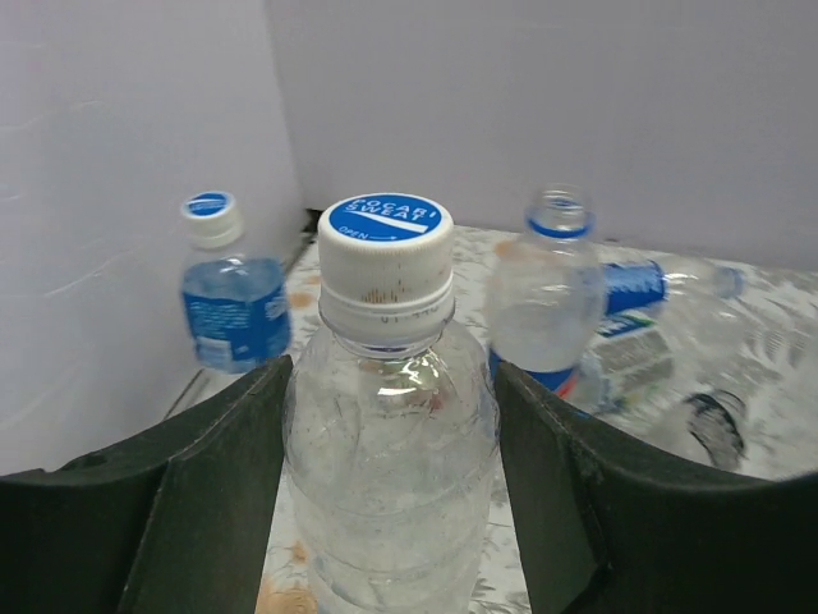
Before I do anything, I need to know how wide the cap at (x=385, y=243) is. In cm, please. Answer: around 2.7 centimeters
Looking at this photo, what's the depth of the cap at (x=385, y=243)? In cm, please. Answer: around 9.7 centimeters
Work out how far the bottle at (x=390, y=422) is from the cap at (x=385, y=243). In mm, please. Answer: around 42 millimeters
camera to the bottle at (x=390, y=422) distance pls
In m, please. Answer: around 0.115 meters
